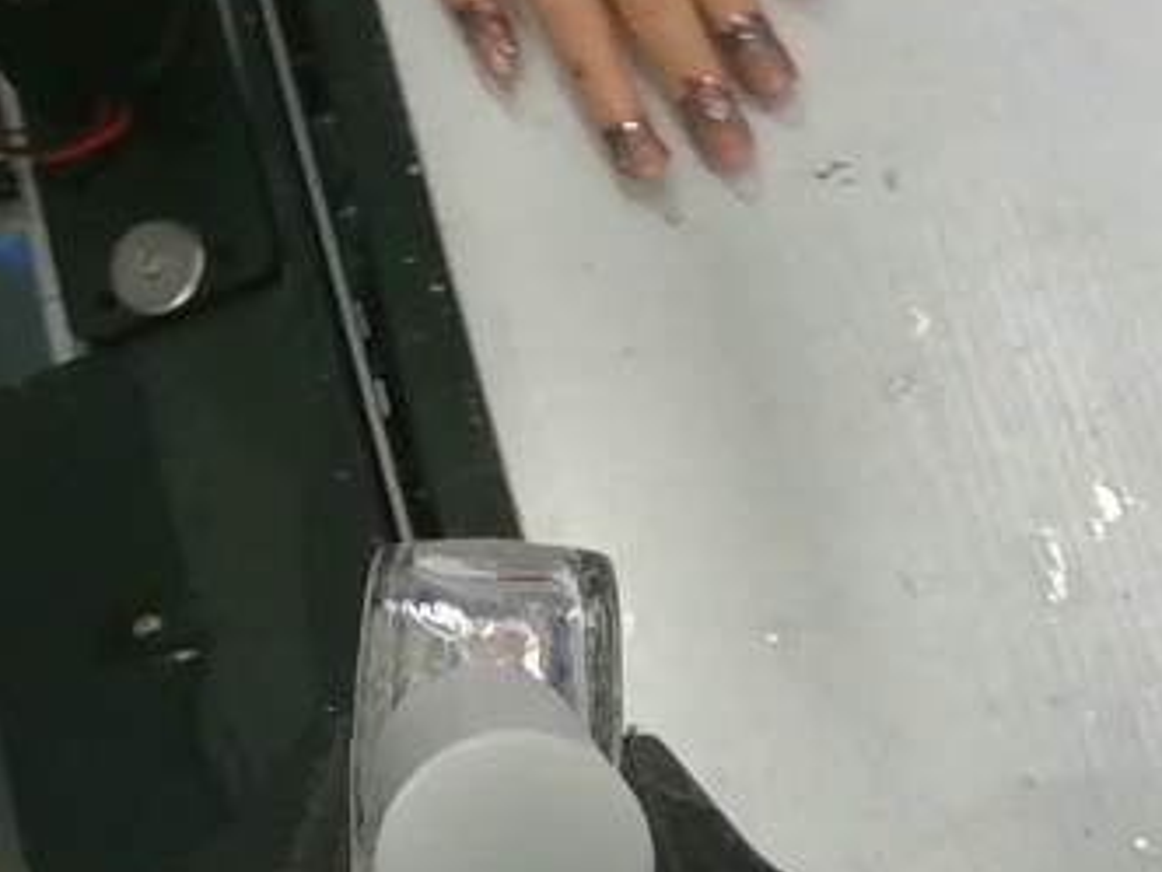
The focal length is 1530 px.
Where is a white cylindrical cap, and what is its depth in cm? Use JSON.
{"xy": [509, 852], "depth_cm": 8.2}
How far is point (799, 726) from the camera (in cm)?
39.2
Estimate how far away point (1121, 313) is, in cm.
38.3
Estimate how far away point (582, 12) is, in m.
0.408
